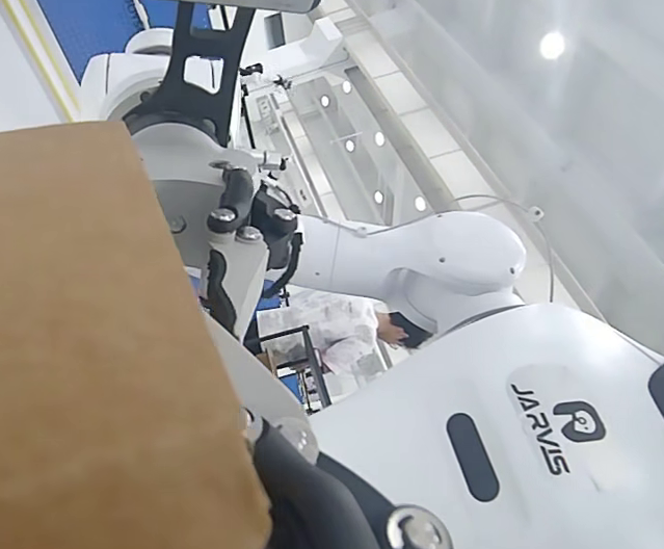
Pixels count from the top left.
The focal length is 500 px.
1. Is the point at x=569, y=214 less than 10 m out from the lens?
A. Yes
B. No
A.
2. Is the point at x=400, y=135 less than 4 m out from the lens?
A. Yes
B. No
B.
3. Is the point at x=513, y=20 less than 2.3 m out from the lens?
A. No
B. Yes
A.
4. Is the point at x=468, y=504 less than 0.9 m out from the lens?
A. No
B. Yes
B.
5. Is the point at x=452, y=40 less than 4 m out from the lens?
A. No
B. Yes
A.
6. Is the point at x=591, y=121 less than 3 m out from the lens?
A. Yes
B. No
B.
